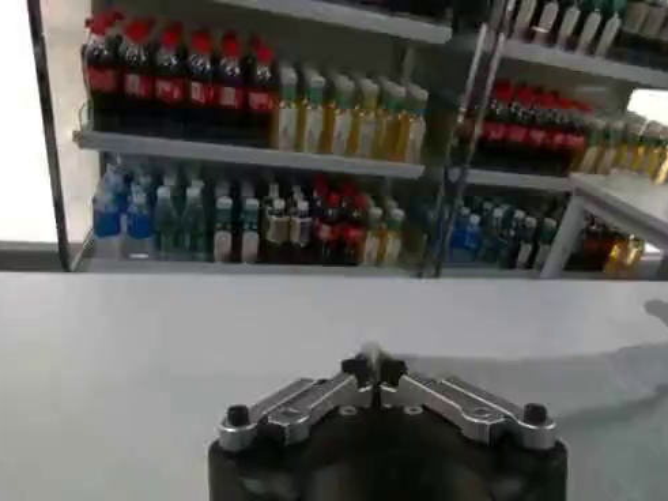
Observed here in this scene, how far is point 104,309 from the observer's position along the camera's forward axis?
0.392 metres

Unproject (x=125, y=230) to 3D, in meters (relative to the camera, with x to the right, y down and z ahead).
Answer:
(-0.543, -0.051, 1.185)

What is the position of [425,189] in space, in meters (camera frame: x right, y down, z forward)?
(0.269, -0.177, 1.316)

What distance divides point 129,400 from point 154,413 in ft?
0.069

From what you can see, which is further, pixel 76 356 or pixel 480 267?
pixel 480 267

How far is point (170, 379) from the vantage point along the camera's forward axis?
0.332m

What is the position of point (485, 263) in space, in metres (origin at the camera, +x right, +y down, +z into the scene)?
(0.508, 0.044, 1.493)

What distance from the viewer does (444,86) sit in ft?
3.967

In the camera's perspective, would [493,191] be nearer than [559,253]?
No

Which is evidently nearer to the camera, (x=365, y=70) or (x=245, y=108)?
(x=245, y=108)

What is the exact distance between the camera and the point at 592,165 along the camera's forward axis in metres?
1.440

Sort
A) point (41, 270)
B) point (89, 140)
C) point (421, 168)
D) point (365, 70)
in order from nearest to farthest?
point (89, 140) < point (421, 168) < point (365, 70) < point (41, 270)

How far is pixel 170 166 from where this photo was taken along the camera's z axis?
4.289 ft

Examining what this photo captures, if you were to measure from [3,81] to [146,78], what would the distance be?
82.1 centimetres

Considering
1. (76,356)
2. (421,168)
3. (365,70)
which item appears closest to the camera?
(76,356)

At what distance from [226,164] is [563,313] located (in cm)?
109.4

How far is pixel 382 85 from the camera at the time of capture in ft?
4.084

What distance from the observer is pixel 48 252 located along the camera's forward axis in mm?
1773

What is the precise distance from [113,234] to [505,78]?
1.356m

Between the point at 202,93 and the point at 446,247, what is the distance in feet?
2.581

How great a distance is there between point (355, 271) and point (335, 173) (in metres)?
0.318

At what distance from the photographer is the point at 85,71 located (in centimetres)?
103.4

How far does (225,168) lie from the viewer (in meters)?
1.370
